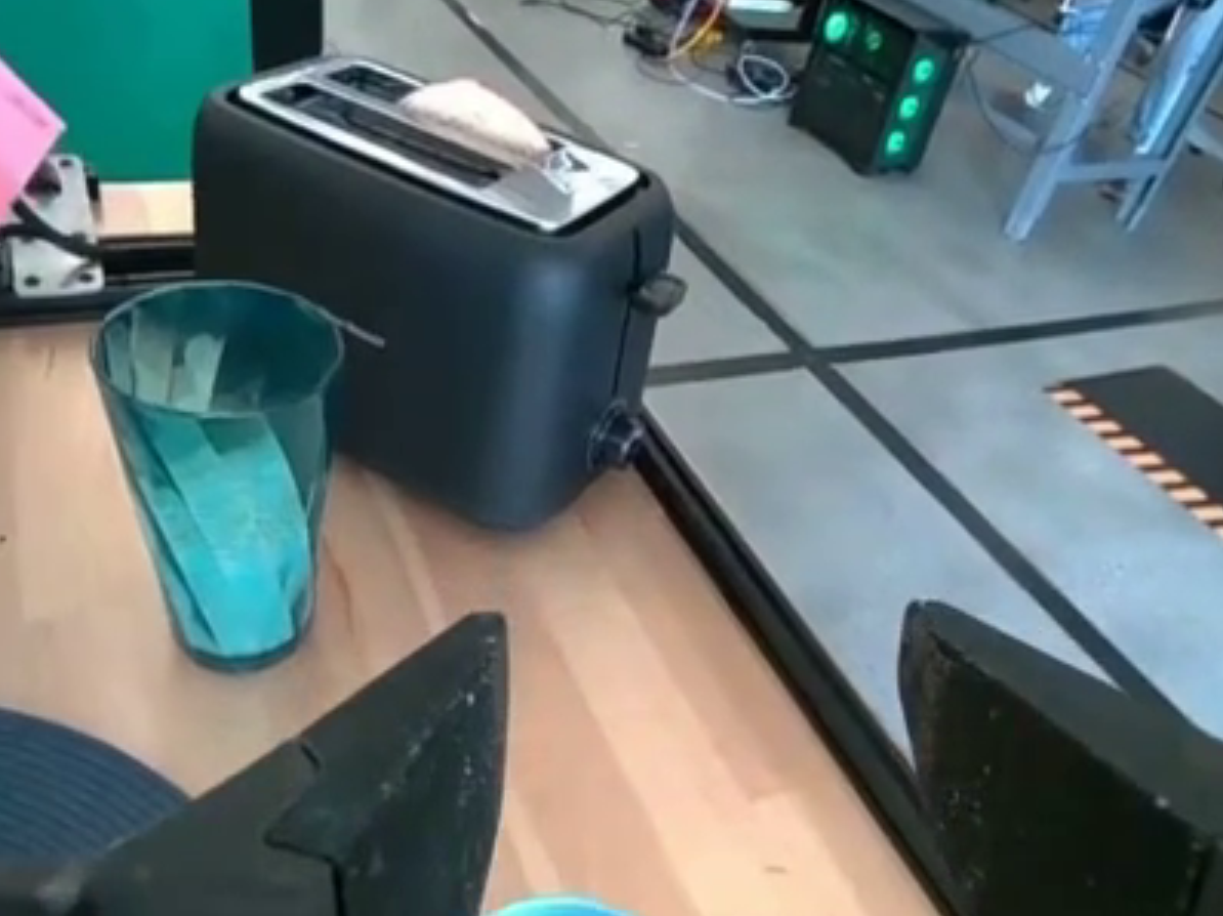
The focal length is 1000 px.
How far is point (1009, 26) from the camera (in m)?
3.06
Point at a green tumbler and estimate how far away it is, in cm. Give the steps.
Position in the image: (216, 351)
Endpoints: (218, 284), (218, 668)
Apparent span = 668 - 284 = 384 px
Real span: about 16.7 cm
Depth = focal length * real span / apparent span = 1000 * 16.7 / 384 = 43.5 cm
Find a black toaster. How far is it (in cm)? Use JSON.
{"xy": [483, 262], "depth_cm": 44.2}
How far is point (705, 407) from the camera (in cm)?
215.7
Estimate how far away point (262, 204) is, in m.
0.48
